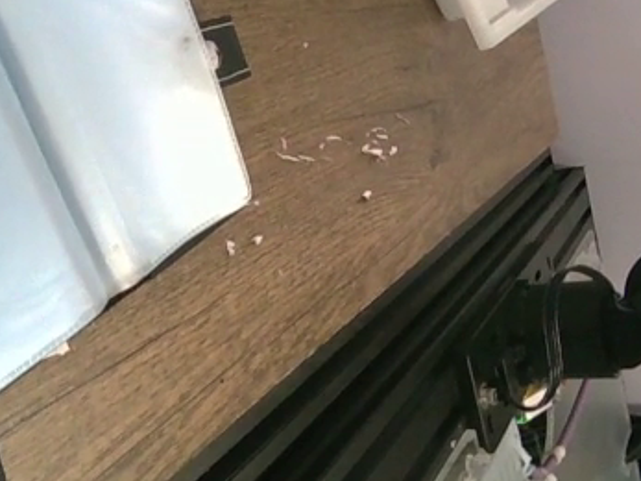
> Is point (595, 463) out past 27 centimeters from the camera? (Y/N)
Y
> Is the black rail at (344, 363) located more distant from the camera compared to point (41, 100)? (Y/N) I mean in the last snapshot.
Y
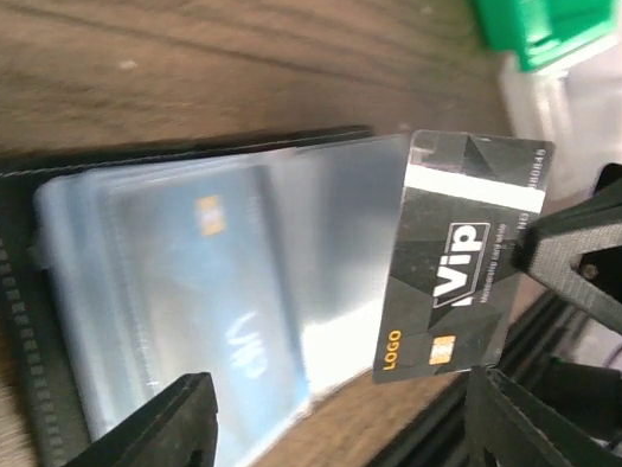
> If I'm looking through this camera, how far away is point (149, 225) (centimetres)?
11.9 centimeters
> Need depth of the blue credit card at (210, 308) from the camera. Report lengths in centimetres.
13.4 centimeters
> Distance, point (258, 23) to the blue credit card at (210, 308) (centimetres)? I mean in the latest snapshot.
10.3 centimeters
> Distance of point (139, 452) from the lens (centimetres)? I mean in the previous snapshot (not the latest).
21.6 centimeters
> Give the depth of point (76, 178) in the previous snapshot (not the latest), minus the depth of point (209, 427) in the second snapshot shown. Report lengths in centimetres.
9.9 centimeters
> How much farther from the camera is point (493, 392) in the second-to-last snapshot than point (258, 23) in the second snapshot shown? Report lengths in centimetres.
25.5 centimeters
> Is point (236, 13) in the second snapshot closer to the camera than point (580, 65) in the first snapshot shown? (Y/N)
Y
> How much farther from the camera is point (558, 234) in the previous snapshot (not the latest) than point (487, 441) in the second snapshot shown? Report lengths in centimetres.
54.5 centimeters
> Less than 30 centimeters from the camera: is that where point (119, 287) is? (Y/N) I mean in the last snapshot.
Y
